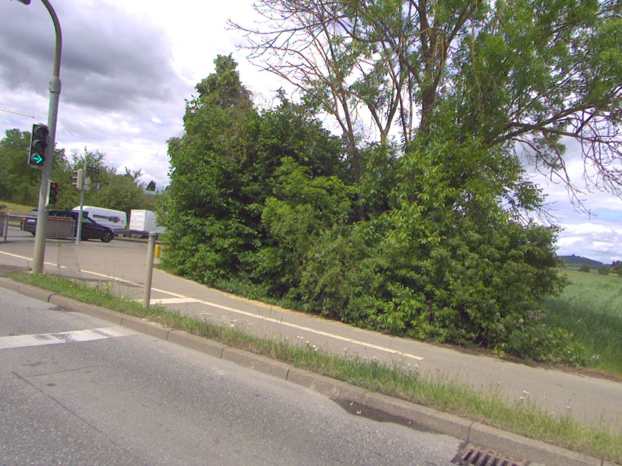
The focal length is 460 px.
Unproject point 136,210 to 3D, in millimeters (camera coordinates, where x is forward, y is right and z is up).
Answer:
(50236, -18500, 2263)

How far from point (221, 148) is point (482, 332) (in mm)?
8746

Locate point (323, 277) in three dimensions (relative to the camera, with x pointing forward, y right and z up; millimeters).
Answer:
(10413, 304, -968)

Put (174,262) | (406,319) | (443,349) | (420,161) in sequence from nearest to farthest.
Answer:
(443,349)
(406,319)
(420,161)
(174,262)

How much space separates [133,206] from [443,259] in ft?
143

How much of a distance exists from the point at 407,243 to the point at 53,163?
26.0 feet

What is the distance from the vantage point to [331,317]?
36.4 ft

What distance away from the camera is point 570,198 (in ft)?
30.7

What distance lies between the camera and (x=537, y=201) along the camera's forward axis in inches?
443

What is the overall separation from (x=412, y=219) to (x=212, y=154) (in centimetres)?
750

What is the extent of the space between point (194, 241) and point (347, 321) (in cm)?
583

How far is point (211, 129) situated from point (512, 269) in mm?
9372

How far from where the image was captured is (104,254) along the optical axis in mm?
18729

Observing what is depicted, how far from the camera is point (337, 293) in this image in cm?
1111

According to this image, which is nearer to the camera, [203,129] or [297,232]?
[297,232]

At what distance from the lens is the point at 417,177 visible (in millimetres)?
12618

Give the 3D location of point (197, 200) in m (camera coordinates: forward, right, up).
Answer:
(14.63, -3.53, 0.96)

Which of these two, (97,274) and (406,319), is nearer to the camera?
(406,319)

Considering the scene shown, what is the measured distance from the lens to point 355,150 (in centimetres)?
1432

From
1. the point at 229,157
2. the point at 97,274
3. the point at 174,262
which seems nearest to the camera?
the point at 97,274

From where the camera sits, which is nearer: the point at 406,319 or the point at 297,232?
the point at 406,319

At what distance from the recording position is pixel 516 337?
9.01m

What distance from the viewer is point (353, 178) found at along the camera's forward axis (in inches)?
594
